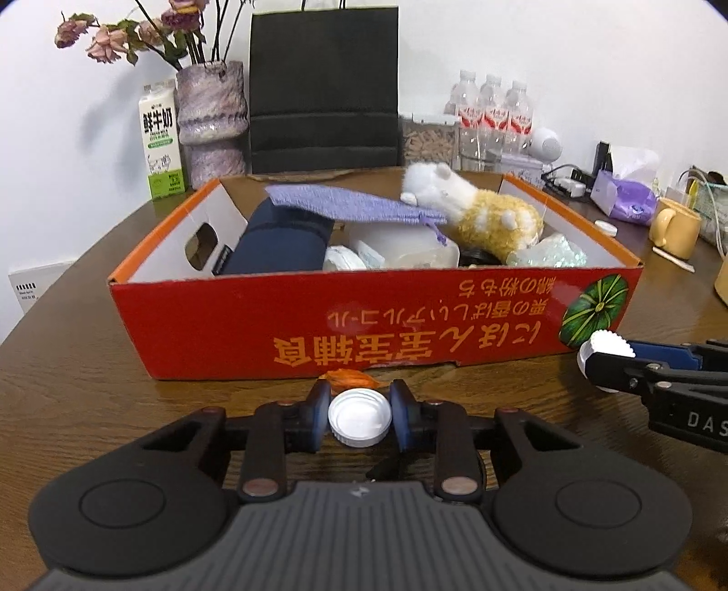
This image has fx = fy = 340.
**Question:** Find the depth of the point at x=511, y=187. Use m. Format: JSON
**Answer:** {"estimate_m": 0.340}

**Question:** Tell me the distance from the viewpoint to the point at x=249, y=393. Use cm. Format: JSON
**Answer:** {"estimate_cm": 18.2}

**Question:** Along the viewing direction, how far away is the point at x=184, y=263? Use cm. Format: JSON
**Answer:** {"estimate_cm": 21.7}

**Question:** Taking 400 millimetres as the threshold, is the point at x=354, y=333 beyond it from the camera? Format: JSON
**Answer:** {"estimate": false}

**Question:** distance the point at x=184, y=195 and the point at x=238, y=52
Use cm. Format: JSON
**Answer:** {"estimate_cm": 30.5}

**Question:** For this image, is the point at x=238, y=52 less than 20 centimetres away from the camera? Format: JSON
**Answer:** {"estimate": false}

